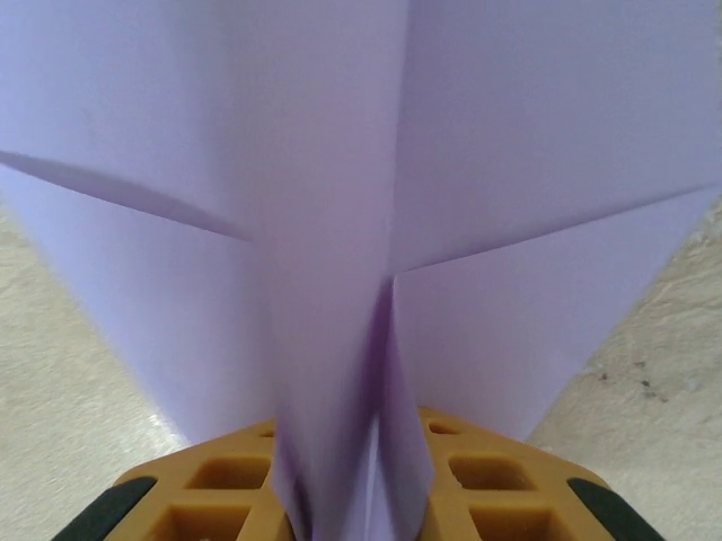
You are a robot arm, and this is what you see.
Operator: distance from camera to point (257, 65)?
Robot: I'd estimate 81 mm.
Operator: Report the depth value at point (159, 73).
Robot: It's roughly 83 mm from the lens.
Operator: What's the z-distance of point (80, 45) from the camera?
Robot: 82 mm, roughly.
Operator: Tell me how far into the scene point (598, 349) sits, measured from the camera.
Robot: Roughly 86 mm from the viewpoint.
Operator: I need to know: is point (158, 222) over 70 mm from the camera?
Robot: yes
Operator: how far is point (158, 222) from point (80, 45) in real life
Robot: roughly 35 mm
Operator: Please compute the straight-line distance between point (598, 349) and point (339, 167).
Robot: The distance is about 61 mm.
